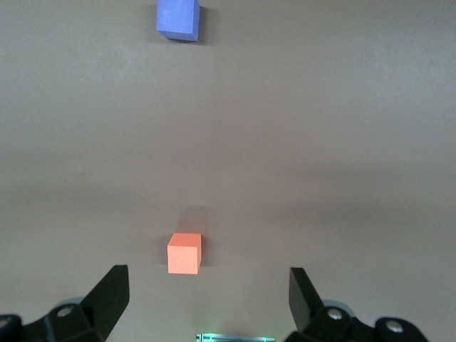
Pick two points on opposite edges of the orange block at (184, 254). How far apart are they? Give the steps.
True span ≈ 8.2 cm
Edges: (184, 233), (184, 273)
Span in pixels = 273 − 233 = 40 px
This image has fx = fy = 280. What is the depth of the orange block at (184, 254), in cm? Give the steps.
Depth = focal length × true span ÷ span in pixels = 280 × 8.2 ÷ 40 = 57.4 cm
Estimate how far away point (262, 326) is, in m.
0.669
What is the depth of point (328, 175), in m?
0.565
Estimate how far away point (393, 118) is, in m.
0.532
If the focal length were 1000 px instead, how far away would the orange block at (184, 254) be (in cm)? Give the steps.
Depth = focal length × true span ÷ span in pixels = 1000 × 8.2 ÷ 40 = 205.0 cm
